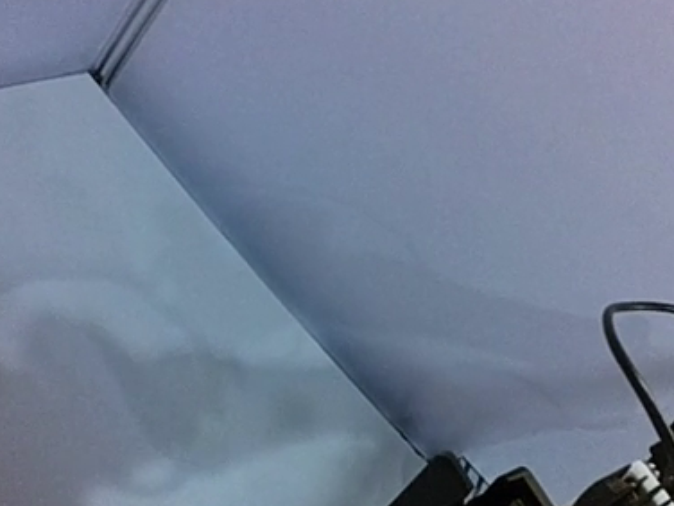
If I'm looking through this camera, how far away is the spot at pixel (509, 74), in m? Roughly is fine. 0.61 metres from the camera.
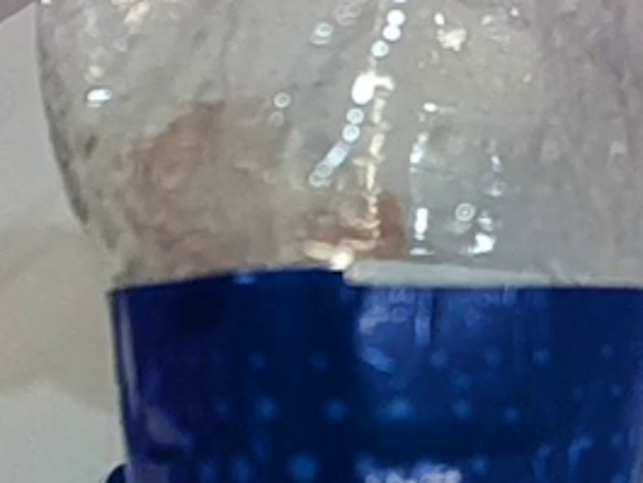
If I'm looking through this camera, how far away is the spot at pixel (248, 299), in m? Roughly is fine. 0.05 metres from the camera.
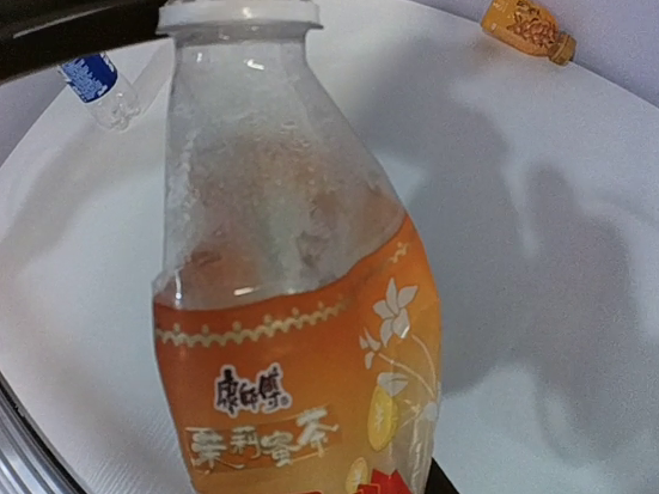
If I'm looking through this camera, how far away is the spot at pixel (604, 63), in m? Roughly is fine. 0.40 metres from the camera.
